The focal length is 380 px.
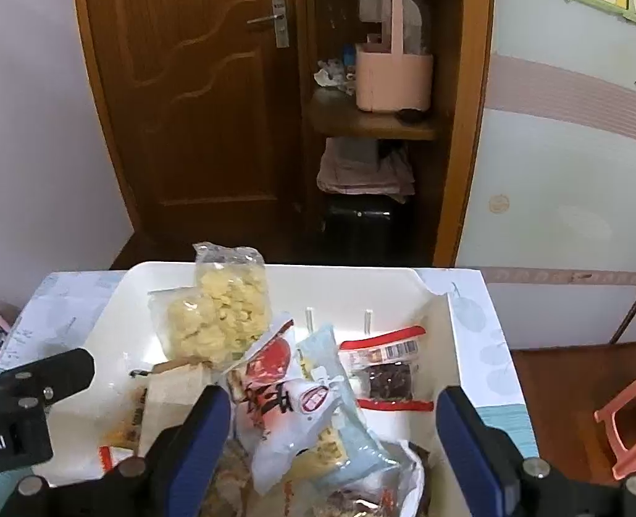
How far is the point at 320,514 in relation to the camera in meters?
0.216

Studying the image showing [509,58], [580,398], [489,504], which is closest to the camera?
[489,504]

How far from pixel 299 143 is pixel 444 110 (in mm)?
779

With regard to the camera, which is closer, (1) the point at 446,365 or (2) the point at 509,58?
(1) the point at 446,365

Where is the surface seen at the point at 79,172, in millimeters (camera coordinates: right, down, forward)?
(-946, -362, 1258)

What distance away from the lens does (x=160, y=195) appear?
62.89 inches

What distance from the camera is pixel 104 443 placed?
10.43 inches

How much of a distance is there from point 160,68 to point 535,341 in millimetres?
1687

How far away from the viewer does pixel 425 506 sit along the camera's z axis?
0.233 m

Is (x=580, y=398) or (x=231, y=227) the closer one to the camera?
(x=580, y=398)

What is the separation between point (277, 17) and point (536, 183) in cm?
98.4

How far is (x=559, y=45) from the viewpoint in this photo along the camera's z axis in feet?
1.802

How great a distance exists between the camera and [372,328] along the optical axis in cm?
38.7

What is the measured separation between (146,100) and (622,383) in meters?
2.107

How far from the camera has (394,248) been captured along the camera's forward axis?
1.186 meters

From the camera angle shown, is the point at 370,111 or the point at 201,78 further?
the point at 201,78

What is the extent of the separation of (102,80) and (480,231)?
59.17 inches

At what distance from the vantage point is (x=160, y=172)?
4.999 ft

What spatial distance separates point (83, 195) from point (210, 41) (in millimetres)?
771

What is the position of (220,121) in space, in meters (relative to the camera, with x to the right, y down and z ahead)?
(-0.380, -0.537, 1.373)

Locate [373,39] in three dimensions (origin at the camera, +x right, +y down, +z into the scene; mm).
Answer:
(175, -738, 1098)

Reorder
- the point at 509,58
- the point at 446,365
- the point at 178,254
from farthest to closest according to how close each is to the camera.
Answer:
1. the point at 178,254
2. the point at 509,58
3. the point at 446,365

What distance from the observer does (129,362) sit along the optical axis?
34.5cm
